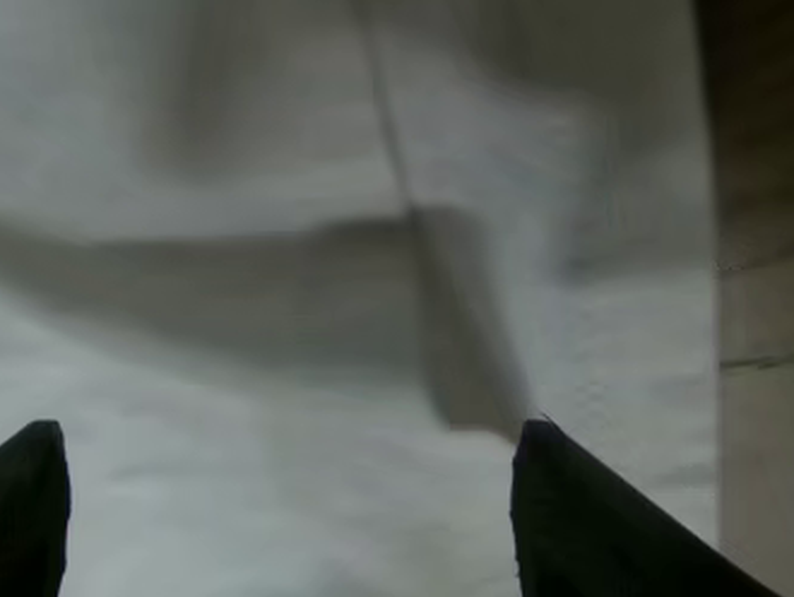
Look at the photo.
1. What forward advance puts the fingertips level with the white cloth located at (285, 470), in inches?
1.6
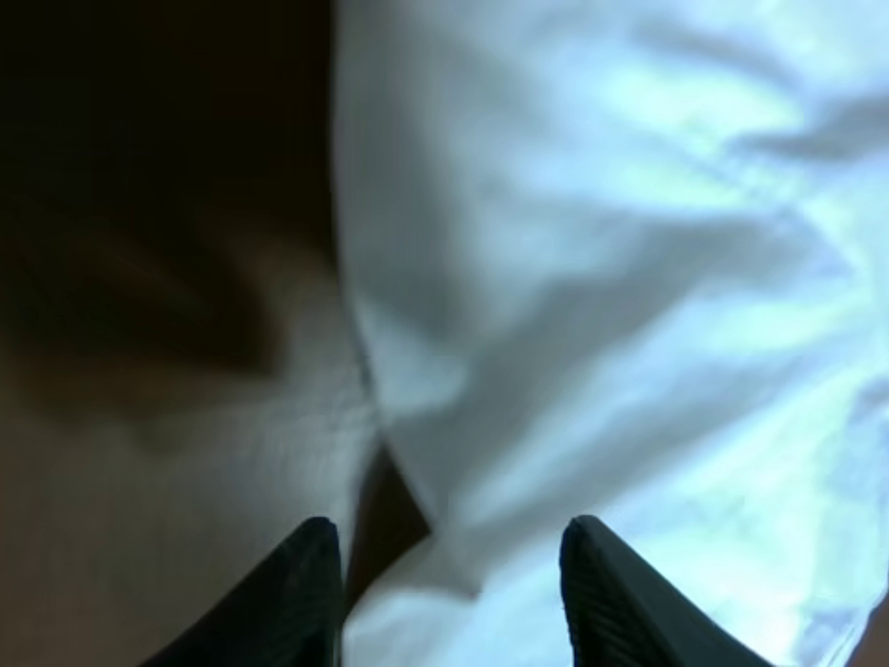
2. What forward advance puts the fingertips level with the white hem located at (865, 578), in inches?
2.8
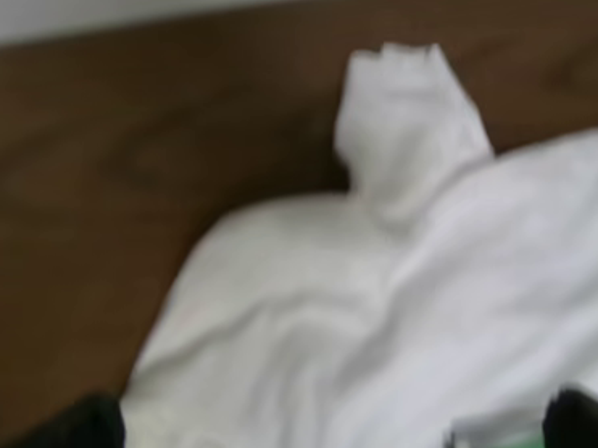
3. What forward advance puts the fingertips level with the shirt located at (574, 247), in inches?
9.1
